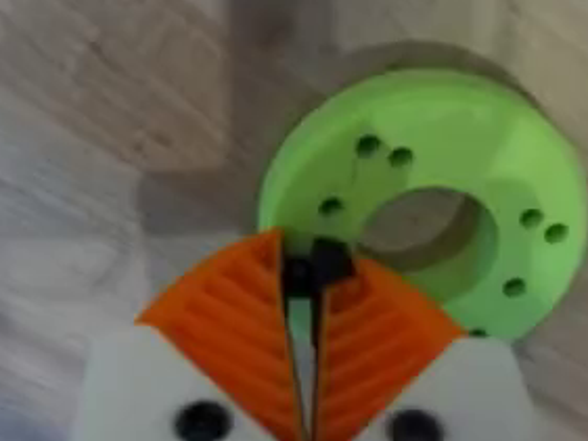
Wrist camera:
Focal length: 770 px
(1) What is the distance between the camera and the spot at (563,7)? Use a full sentence.
Solution: The camera sees the spot at (563,7) at a depth of 19.1cm.
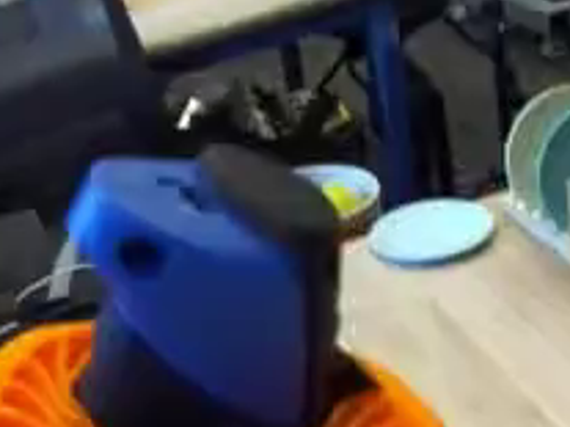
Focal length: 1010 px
(2) What is the distance between the camera and the spot at (64,144)? Use a full sentence.
Solution: The camera sees the spot at (64,144) at a depth of 190.3cm.
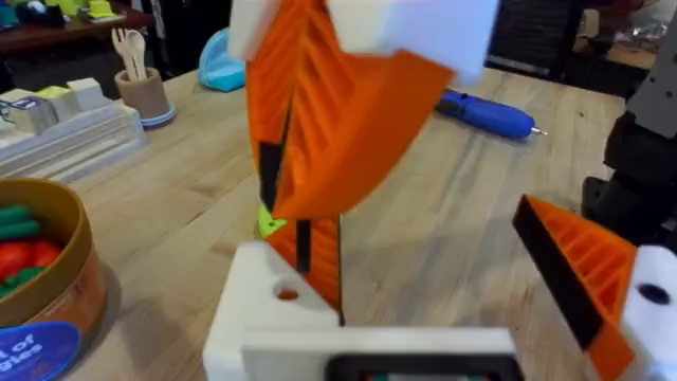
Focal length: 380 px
(3) What is the distance between the camera and the spot at (327,49)? Use a full sentence.
Solution: The camera sees the spot at (327,49) at a depth of 11.5cm.
